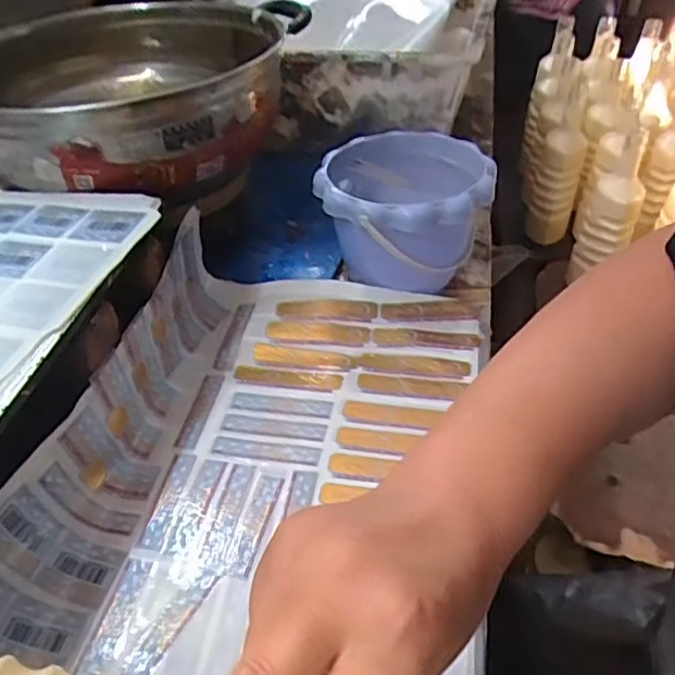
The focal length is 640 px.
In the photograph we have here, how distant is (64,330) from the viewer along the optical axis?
39.3 cm

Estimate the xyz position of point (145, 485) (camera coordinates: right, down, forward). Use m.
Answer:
(-0.141, 0.109, 0.454)

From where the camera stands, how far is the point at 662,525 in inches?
28.65

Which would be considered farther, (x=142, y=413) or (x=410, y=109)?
(x=410, y=109)

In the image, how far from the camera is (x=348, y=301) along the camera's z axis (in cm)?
59.4

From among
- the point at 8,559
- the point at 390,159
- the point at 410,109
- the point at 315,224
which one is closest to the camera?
the point at 8,559

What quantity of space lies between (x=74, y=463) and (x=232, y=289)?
0.245 m

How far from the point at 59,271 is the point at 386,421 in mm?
264

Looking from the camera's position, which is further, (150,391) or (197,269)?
(197,269)

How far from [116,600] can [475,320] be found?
1.249 feet

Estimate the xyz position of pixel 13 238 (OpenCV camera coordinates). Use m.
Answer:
(-0.244, -0.074, 0.477)

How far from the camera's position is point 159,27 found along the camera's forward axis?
2.352 feet

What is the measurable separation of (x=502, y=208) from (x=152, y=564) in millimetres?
1091

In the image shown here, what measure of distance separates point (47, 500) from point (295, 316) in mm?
265

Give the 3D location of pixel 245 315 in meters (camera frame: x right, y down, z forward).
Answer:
(-0.086, -0.019, 0.591)

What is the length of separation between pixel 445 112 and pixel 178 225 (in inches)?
14.73

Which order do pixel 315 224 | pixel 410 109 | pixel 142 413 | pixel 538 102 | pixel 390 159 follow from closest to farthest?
pixel 142 413, pixel 390 159, pixel 315 224, pixel 410 109, pixel 538 102

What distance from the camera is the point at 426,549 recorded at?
0.220 metres

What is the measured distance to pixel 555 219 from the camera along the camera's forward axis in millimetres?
1207

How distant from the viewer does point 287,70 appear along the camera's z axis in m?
0.774

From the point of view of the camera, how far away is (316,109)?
804mm

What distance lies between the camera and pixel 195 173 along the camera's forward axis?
55.4cm

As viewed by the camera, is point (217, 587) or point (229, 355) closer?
point (217, 587)
